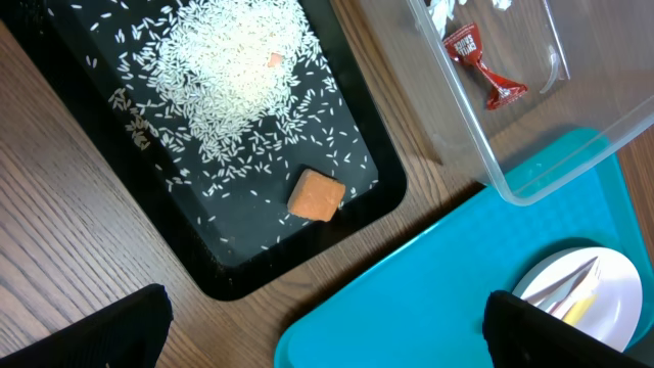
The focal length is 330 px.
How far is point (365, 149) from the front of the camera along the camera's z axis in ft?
0.980

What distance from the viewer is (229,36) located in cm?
25.4

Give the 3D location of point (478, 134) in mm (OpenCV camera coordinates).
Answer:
(96, -33, 212)

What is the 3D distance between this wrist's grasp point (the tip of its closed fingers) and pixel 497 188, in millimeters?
179

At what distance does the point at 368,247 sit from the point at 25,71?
12.02 inches

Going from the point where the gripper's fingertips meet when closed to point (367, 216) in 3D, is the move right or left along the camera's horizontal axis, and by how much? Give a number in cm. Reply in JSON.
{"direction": "right", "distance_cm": 3.4}

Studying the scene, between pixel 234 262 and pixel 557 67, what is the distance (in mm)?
363

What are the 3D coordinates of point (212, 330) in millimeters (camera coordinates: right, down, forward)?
(-108, 136, 308)

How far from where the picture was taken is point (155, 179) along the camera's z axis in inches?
10.38

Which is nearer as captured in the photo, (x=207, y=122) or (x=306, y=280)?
(x=207, y=122)

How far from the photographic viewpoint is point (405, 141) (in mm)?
309

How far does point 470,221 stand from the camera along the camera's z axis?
33.9 cm

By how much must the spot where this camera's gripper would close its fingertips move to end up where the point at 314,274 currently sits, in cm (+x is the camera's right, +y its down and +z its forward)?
(-1.2, 5.2, 22.3)

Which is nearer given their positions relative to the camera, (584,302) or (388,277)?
(388,277)

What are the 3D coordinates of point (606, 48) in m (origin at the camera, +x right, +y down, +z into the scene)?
(0.278, -0.136, 0.328)

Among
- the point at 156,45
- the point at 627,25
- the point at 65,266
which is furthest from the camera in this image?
the point at 627,25

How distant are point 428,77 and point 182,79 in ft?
0.605

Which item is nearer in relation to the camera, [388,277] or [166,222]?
[166,222]

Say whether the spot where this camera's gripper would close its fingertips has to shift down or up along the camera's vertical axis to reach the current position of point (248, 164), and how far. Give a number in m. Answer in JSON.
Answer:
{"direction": "up", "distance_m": 0.051}

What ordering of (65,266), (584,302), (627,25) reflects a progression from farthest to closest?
(584,302)
(627,25)
(65,266)

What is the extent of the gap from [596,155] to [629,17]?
179 millimetres

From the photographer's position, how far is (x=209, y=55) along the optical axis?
254mm

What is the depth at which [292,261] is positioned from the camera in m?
0.274

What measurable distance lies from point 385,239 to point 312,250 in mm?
87

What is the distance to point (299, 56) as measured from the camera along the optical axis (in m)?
0.269

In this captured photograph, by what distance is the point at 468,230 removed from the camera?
13.42 inches

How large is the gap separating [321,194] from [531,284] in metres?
0.257
